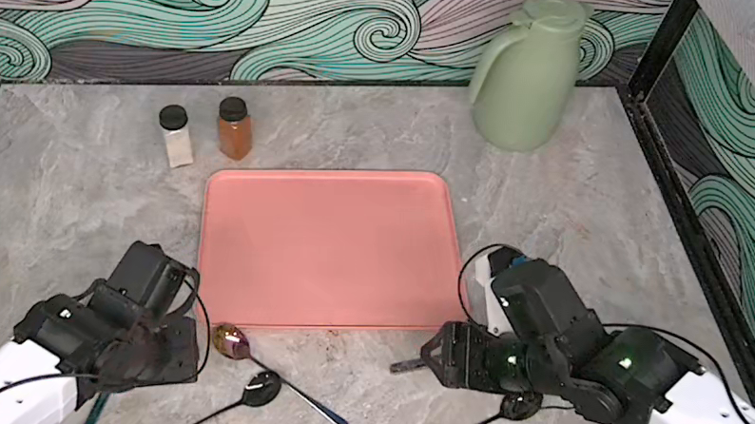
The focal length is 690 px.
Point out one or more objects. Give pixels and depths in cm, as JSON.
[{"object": "white spice jar", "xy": [173, 117], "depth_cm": 105.9}, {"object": "orange spice jar", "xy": [235, 124], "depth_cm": 106.9}]
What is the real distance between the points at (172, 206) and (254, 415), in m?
0.350
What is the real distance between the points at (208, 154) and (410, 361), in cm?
45.6
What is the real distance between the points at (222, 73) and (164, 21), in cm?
14.2
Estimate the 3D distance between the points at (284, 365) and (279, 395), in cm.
4.7
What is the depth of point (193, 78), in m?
1.265
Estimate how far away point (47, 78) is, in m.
1.267
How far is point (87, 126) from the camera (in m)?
1.178
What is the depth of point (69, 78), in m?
1.271
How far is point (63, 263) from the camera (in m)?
1.002
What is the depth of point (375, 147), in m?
1.148
